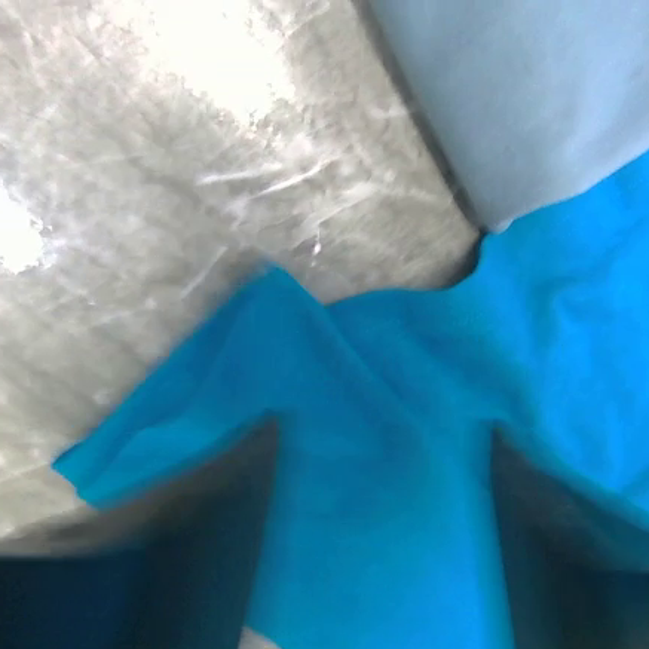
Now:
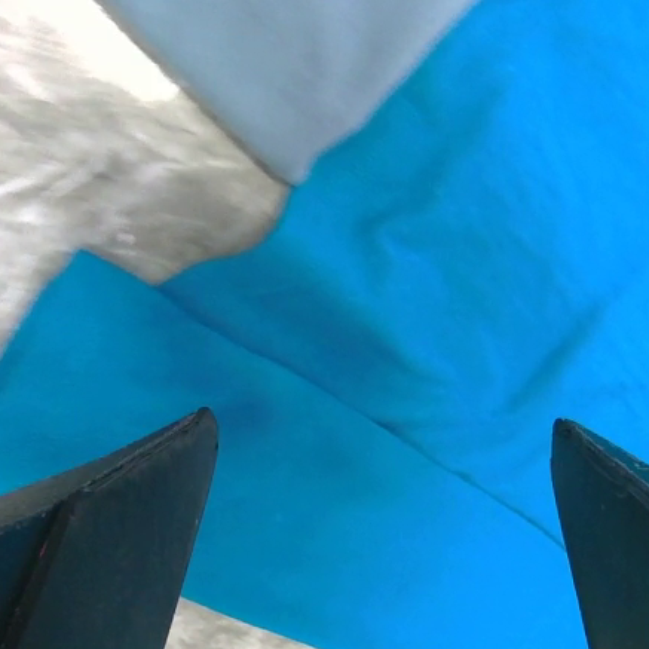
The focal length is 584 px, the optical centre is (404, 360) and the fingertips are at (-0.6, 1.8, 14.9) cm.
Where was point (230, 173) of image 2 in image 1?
[430, 206]
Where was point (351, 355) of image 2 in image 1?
[491, 411]
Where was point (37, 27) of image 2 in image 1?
[299, 28]
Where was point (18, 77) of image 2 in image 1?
[272, 73]
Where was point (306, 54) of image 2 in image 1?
[559, 109]
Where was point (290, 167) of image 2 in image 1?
[499, 213]
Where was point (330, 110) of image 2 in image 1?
[560, 168]
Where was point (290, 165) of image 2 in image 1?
[500, 211]
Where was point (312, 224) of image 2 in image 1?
[494, 274]
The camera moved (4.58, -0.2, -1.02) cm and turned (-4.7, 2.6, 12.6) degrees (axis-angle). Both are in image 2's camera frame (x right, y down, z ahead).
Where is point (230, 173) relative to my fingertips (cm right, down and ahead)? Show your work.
Match in image 1: (430, 206)
Lens distortion: small
Corrected for the turn = (430, 206) rotated by (4.7, -2.6, -12.6) degrees = (364, 155)
Shift in x = 364 - 230 = 134 px
Pixels from centre = 364 - 404 = -40 px
Depth = (focal length * move right - pixels from centre * move ahead) / shift = (584 * 4.58 - (-40) * (-1.02)) / 134 = (2674.72 - 40.8) / 134 = 2633.92 / 134 = 19.7 cm
Right of the camera = (x - centre x) * depth / focal length = (230 - 404) * 19.7 / 584 = -5.9 cm
Down from the camera = (y - centre y) * depth / focal length = (173 - 360) * 19.7 / 584 = -6.3 cm
From the fingertips = (right, down, depth) - fingertips = (-5.9, -6.3, 19.7) - (-0.6, 1.8, 14.9) = (-5.3, -8.1, 4.8) cm
Is that point where the fingertips would close? no
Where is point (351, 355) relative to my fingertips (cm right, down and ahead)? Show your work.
Match in image 1: (491, 411)
Lens distortion: small
Corrected for the turn = (491, 411) rotated by (4.7, -2.6, -12.6) degrees = (468, 346)
Shift in x = 468 - 351 = 117 px
Pixels from centre = 468 - 404 = 64 px
Depth = (focal length * move right - pixels from centre * move ahead) / shift = (584 * 4.58 - 64 * (-1.02)) / 117 = (2674.72 - (-65.28)) / 117 = 2740 / 117 = 23.4 cm
Right of the camera = (x - centre x) * depth / focal length = (351 - 404) * 23.4 / 584 = -2.1 cm
Down from the camera = (y - centre y) * depth / focal length = (355 - 360) * 23.4 / 584 = -0.2 cm
From the fingertips = (right, down, depth) - fingertips = (-2.1, -0.2, 23.4) - (-0.6, 1.8, 14.9) = (-1.5, -2.0, 8.5) cm
Is that point where the fingertips would close? no
